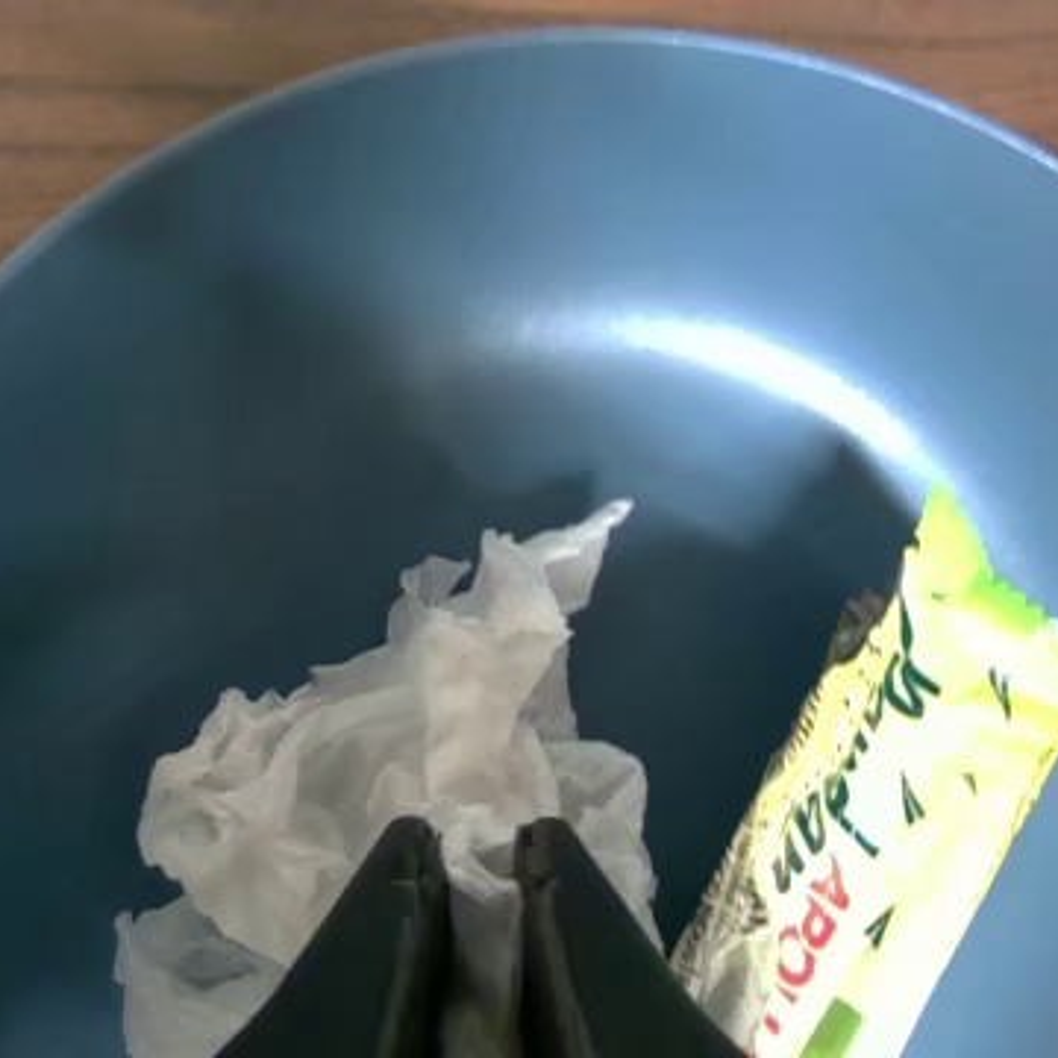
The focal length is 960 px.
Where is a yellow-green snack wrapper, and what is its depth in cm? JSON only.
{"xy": [941, 718], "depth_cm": 12.7}
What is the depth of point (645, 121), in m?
0.129
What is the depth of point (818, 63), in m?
0.127
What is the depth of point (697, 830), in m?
0.148
